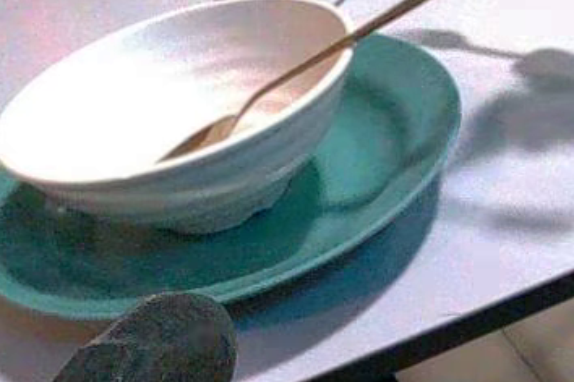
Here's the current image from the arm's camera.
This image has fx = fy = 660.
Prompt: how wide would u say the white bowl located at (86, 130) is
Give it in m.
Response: I'd say 0.122 m.

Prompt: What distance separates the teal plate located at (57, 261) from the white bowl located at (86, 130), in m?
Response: Estimated: 0.068 m.

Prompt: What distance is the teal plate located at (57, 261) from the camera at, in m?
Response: It's about 0.265 m away.

